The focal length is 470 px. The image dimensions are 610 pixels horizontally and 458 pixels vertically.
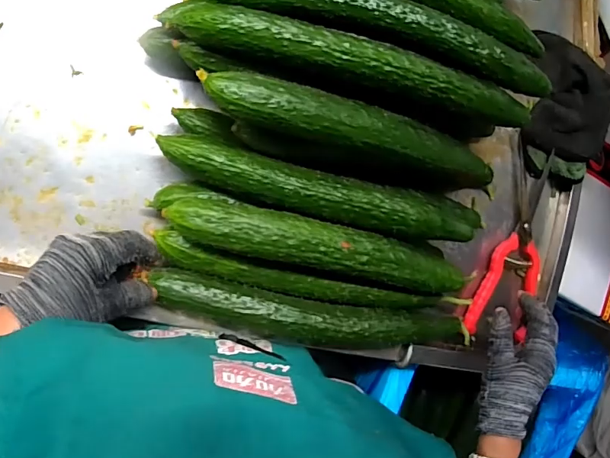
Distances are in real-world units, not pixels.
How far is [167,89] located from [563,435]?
2.544 feet

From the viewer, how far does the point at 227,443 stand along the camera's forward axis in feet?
0.603

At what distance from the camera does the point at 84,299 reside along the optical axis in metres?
0.280

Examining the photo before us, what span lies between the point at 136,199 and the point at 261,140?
0.121 metres

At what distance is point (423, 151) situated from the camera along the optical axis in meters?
0.357

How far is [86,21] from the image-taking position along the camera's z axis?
34.6cm

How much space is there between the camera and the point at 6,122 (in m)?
0.336

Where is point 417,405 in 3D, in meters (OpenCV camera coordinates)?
(0.189, 0.265, 0.687)

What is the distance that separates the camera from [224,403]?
0.651ft

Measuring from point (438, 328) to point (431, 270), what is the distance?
7.1cm

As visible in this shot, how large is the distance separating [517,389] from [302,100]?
30.8 centimetres

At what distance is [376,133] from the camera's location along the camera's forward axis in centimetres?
33.1

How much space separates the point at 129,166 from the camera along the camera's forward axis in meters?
0.373

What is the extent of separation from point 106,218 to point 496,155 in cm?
40.2

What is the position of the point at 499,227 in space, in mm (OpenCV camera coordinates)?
(224, -6, 500)

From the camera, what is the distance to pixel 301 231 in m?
0.349

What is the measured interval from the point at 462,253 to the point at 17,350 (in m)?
0.419

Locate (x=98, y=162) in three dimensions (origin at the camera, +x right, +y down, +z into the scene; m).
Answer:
(-0.170, -0.059, 0.365)
